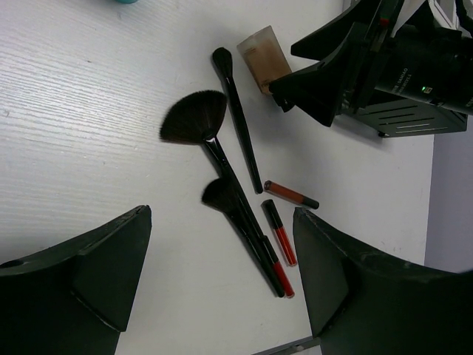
How far ahead along the tool axis is the thin brush at 222,59 from the TCP?
Options: 10.2 centimeters | 21.7 centimeters | 2.2 centimeters | 4.8 centimeters
-> 21.7 centimeters
aligned with the thin brush at 222,59 within 5 centimeters?
Options: Yes | No
-> Yes
